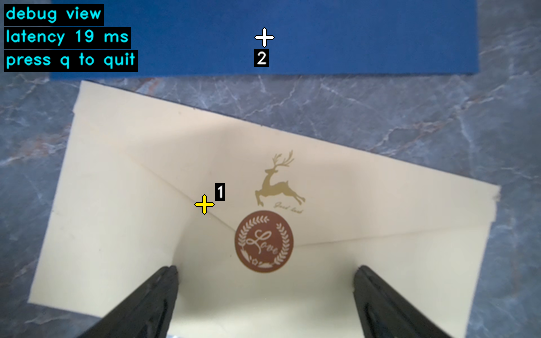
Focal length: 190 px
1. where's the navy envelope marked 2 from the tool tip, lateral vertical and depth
left: 0.1 in, up: 3.9 in and forward: 2.0 in
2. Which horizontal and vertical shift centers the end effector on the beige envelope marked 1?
left: 1.3 in and up: 1.1 in
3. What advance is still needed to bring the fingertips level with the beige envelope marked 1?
0.7 in
